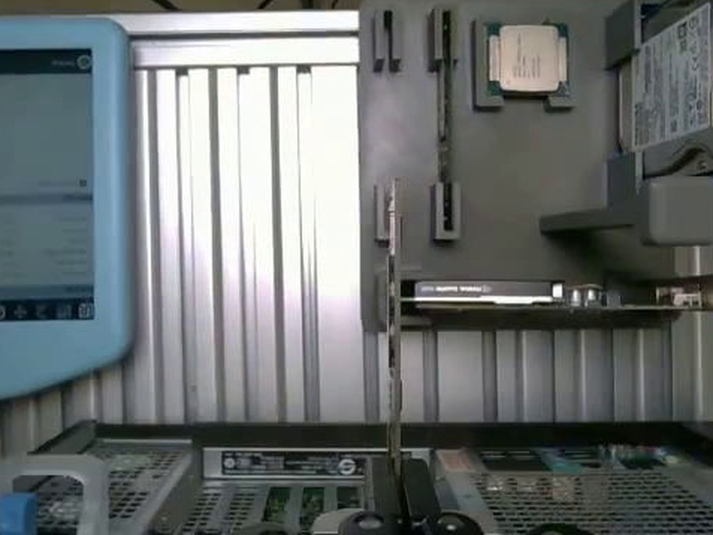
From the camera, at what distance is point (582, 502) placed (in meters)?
0.295

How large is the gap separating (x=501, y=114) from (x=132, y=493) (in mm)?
310

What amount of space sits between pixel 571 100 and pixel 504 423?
211mm

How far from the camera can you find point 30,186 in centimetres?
34.8

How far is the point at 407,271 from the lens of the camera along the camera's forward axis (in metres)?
0.380

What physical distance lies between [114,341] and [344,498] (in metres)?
0.163

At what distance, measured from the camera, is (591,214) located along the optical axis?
1.014ft

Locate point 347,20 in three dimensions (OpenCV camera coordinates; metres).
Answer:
(-0.006, -0.164, 0.384)

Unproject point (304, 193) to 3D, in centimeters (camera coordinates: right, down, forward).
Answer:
(-3.4, -4.9, 38.7)

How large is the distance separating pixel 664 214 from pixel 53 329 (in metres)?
0.328

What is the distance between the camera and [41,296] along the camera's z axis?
34.8 cm

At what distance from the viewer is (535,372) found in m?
0.394

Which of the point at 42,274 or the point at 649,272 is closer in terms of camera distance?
the point at 42,274

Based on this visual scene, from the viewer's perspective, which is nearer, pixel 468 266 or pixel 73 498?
pixel 73 498

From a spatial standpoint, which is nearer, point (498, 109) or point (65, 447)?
point (65, 447)

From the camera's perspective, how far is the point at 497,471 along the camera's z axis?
338 mm

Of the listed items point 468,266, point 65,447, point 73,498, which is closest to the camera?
point 73,498

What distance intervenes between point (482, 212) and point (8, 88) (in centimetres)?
30.2

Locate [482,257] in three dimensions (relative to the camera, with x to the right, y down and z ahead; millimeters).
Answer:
(81, -6, 383)

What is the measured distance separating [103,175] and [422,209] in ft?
0.646

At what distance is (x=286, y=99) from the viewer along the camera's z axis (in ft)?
1.261

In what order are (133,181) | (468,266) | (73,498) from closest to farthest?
(73,498) < (133,181) < (468,266)

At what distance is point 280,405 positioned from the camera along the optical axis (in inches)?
15.20
